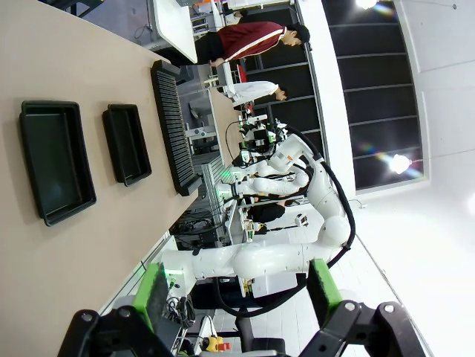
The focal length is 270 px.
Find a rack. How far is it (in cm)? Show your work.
Position in the image: (174, 126)
Edge pixels: (160, 61), (189, 194)
Size in pixels = √((189 - 160)² + (194 - 61)²) = 136 px
Physical size ≈ 49.2 cm
Depth = focal length × physical size / size in pixels = 270 × 49.2 / 136 = 97.7 cm
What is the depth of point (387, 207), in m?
4.452
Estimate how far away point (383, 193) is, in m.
4.920
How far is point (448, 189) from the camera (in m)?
3.888
